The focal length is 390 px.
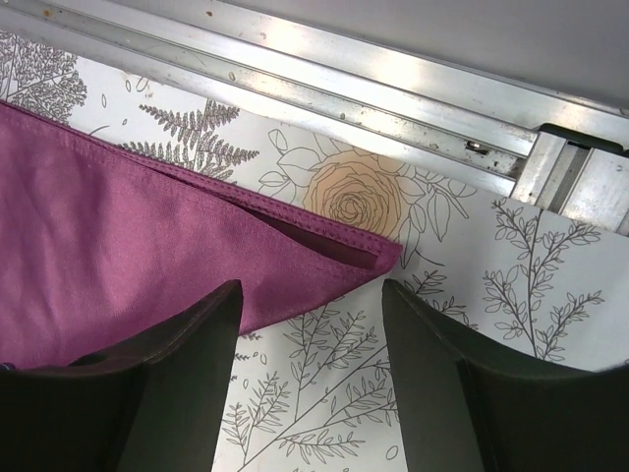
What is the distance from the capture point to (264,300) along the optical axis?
0.546 ft

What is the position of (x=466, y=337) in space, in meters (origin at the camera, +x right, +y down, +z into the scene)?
(0.035, 0.023, 0.089)

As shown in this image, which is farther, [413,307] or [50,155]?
[50,155]

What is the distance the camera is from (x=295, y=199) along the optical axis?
0.16 metres

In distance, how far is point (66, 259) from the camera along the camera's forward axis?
7.88 inches

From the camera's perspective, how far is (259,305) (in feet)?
0.55

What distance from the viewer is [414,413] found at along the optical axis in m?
0.10

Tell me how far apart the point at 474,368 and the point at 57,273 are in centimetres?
21.4

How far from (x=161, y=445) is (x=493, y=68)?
163 mm

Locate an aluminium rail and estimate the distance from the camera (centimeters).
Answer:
[392, 88], 15.9 centimeters

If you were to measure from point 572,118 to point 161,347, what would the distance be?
158mm

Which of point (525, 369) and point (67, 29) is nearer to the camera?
point (525, 369)

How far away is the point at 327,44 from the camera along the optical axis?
6.48 inches

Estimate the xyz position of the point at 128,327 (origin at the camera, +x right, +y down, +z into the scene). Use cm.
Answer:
(-9.4, 4.4, 19.3)

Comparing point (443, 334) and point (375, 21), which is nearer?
point (443, 334)

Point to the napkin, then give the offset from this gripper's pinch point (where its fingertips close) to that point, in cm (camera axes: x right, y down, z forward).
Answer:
[118,247], offset (-9.5, -1.6, 4.0)

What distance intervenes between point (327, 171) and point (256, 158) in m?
0.03

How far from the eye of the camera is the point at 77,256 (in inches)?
7.79

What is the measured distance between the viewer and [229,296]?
126 millimetres
